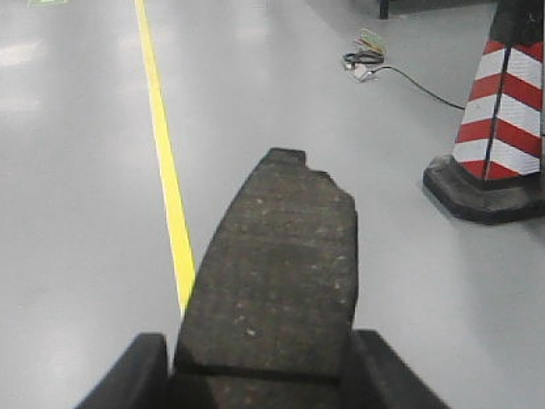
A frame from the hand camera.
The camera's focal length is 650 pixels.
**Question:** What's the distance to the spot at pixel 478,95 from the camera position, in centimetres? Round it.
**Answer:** approximately 193 cm

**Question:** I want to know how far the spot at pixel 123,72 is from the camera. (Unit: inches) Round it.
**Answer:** approximately 126 in

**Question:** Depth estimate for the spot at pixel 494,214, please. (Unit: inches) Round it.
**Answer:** approximately 75 in

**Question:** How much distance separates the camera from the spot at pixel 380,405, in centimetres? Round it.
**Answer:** approximately 10 cm

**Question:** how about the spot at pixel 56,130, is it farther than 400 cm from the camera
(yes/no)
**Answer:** no

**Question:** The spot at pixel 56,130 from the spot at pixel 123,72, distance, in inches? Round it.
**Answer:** approximately 26 in

